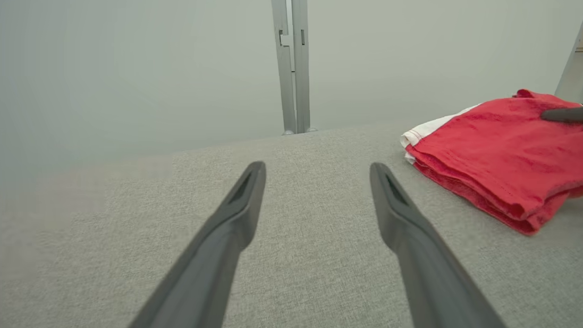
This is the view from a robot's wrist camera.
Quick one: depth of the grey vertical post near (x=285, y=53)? Relative to the camera, the grey vertical post near (x=285, y=53) sits at a depth of 64.1 centimeters.
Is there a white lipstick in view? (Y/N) N.
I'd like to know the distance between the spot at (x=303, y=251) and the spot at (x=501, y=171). The spot at (x=501, y=171) lies at a distance from the spot at (x=303, y=251) of about 20.6 centimeters.
